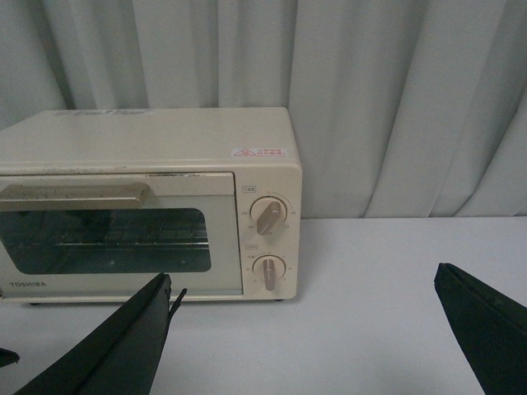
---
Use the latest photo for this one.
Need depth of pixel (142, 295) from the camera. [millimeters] 86
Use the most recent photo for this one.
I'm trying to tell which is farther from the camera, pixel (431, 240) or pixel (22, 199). pixel (431, 240)
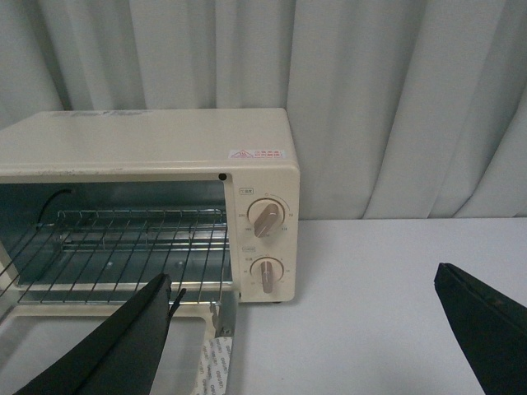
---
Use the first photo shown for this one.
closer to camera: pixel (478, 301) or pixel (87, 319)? pixel (478, 301)
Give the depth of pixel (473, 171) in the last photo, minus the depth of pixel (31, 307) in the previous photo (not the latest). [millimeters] 107
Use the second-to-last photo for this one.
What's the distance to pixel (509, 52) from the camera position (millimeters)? 427
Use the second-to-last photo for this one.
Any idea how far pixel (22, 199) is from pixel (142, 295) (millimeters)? 272
